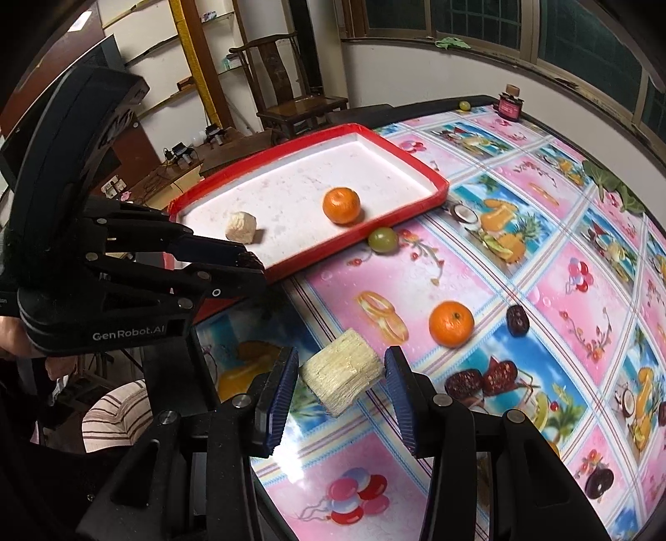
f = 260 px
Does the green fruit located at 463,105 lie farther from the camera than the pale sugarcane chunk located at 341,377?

Yep

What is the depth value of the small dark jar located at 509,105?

37 cm

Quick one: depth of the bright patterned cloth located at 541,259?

21 cm

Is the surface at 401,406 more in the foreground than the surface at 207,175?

Yep

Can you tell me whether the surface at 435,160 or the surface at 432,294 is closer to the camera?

The surface at 432,294

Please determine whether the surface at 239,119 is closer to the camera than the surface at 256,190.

Nope

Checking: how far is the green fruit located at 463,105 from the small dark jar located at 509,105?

12 cm

